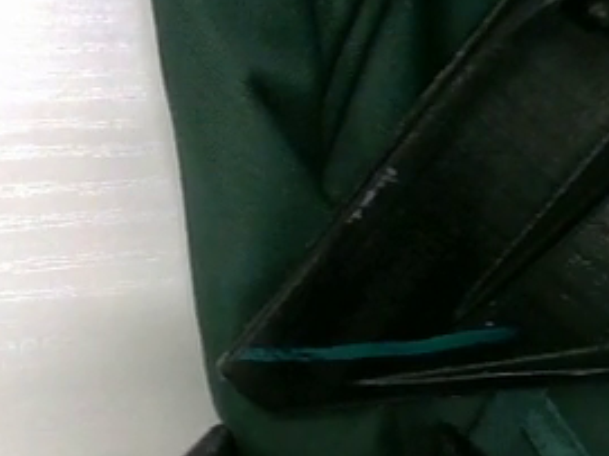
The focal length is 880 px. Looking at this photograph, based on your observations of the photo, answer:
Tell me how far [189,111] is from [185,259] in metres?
0.02

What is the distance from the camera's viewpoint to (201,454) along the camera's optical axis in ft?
0.41

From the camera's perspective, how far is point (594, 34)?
110mm

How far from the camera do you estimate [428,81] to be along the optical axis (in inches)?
5.59

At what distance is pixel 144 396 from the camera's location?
0.15 metres

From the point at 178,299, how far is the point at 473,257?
5.1 cm

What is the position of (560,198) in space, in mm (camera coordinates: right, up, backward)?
(34, 4, -116)

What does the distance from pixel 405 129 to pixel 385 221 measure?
13mm

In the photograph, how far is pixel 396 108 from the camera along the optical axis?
139 mm

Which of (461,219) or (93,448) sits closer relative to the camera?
(461,219)

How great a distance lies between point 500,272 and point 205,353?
51 mm

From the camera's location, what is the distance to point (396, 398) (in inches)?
5.04

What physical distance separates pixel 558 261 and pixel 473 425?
0.130 feet

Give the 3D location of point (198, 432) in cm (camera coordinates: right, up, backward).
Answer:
(-1.8, -3.5, -14.9)

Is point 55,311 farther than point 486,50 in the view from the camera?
Yes

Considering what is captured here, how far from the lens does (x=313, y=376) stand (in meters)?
0.13

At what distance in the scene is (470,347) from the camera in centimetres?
12.4

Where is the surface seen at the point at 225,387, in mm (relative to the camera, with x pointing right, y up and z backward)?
(-13, -26, -141)

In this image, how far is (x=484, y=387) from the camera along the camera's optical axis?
0.12 meters

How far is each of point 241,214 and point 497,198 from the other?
4.0 cm

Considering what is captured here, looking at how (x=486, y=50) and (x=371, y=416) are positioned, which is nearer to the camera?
(x=486, y=50)
